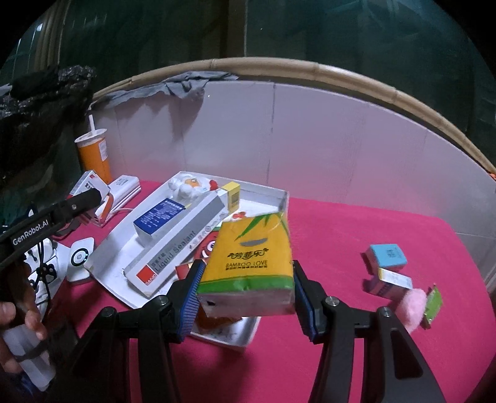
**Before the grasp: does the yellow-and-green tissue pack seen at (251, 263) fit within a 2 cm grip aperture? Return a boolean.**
false

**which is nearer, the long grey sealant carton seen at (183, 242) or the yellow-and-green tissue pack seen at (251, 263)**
the yellow-and-green tissue pack

